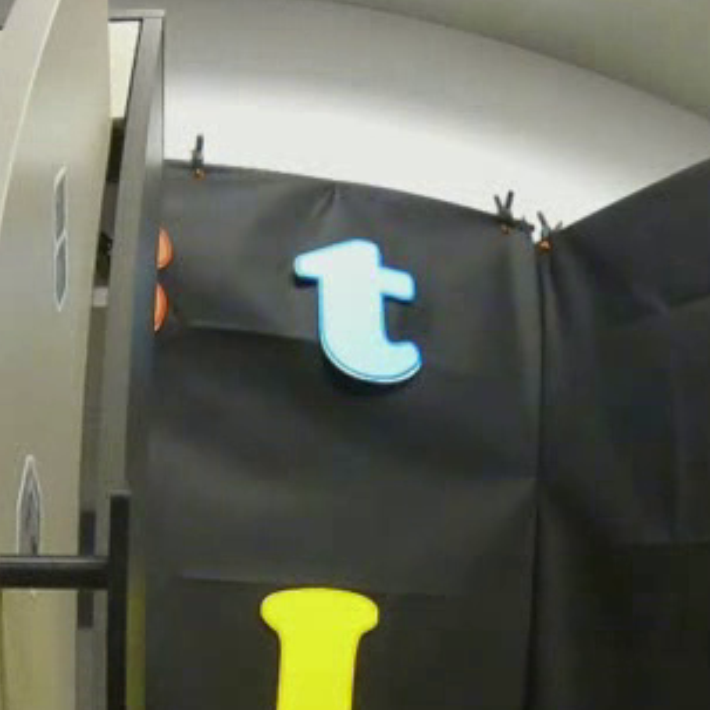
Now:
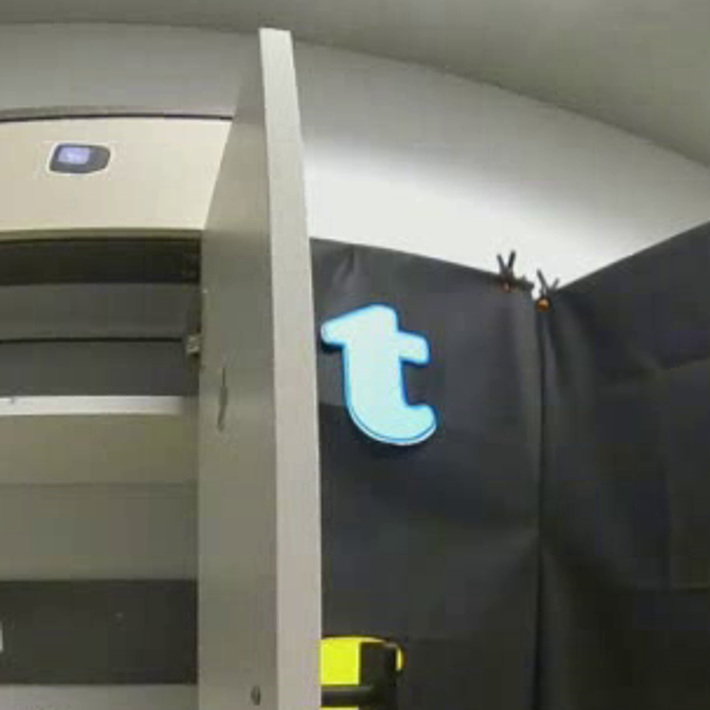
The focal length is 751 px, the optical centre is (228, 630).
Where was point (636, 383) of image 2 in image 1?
[641, 323]
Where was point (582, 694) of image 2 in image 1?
[578, 660]
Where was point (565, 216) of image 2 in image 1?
[574, 165]
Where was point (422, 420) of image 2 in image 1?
[406, 358]
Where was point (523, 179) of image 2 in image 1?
[531, 129]
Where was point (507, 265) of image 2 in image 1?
[504, 206]
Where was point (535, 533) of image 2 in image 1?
[530, 482]
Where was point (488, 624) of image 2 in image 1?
[475, 580]
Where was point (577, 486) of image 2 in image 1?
[577, 432]
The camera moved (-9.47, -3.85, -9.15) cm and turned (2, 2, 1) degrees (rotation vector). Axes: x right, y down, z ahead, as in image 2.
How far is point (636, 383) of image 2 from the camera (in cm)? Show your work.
In image 1: (641, 323)
Lens distortion: too large to triangulate
Estimated depth ≈ 102.2 cm
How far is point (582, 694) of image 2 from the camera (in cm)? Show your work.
In image 1: (578, 660)
Lens distortion: too large to triangulate
Estimated depth ≈ 105.9 cm
